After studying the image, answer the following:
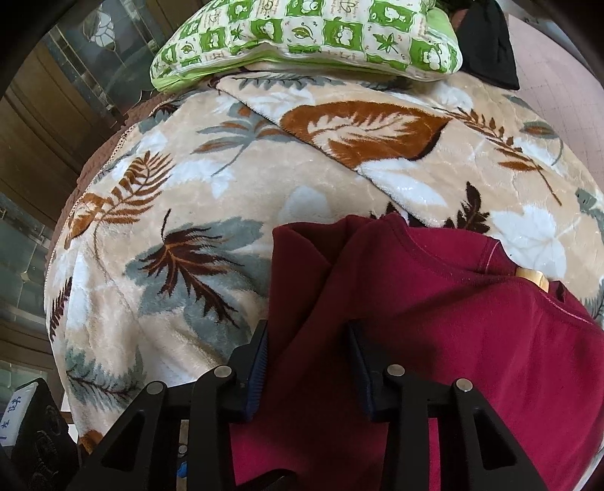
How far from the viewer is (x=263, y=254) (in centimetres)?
16.5

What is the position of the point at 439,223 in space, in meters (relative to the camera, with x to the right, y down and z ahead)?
(0.097, -0.032, 0.144)

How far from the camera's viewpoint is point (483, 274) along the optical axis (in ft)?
0.394

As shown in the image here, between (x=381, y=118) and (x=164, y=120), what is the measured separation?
34.6 cm

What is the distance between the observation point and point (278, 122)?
20.8 centimetres

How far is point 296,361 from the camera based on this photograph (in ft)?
0.339

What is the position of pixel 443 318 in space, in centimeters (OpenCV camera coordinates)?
(7.5, 2.7, 10.7)

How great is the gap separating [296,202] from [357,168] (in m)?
0.056

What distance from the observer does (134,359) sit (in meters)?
0.150

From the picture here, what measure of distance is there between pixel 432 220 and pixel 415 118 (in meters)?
0.114

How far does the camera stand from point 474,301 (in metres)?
0.109

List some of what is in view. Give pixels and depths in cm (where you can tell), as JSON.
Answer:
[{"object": "tan label", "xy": [533, 277]}, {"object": "green-and-white checked cushion", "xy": [302, 34]}, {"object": "small dark red shirt", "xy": [471, 340], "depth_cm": 10.1}, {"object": "black cloth", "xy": [487, 45]}, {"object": "leaf-patterned fleece blanket", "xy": [226, 196], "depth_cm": 19.4}]

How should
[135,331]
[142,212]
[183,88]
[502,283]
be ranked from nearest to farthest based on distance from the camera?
[502,283] < [135,331] < [142,212] < [183,88]

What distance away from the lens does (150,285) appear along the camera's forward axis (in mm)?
175

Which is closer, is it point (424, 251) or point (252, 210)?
point (424, 251)

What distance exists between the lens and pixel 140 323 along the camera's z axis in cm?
16.0

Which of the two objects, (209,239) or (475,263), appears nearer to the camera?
(475,263)

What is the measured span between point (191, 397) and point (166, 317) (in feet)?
0.386
